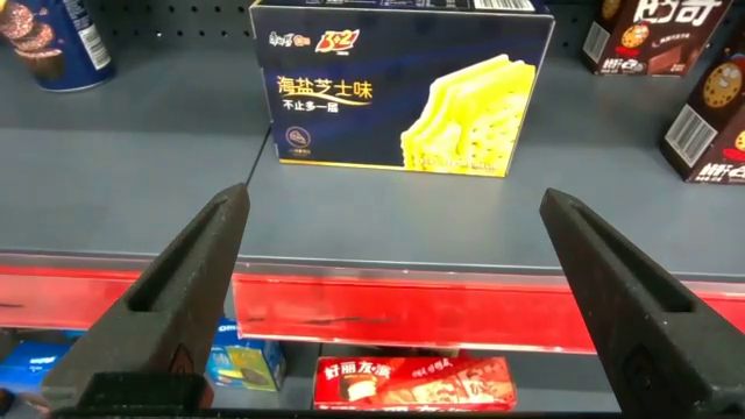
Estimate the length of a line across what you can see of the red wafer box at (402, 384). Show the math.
Real size ≈ 24.9 cm
Endpoints: (316, 384), (513, 384)
Apparent size = 513 - 316 = 197 px
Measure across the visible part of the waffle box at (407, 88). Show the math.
Real size ≈ 16.5 cm
Endpoints: (265, 88), (532, 88)
Apparent size = 532 - 265 = 267 px
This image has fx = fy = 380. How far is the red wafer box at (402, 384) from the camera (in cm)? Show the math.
Distance = focal length × real size / apparent size = 380 × 24.9 / 197 = 48.0 cm
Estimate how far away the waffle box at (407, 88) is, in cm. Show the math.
Distance = focal length × real size / apparent size = 380 × 16.5 / 267 = 23.5 cm
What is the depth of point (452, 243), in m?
0.23
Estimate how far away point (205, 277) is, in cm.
9.1
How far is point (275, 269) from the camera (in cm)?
21.8
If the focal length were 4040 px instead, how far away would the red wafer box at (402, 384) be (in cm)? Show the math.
Distance = focal length × real size / apparent size = 4040 × 24.9 / 197 = 510.6 cm
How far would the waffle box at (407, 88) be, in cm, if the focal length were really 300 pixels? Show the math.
Distance = focal length × real size / apparent size = 300 × 16.5 / 267 = 18.5 cm
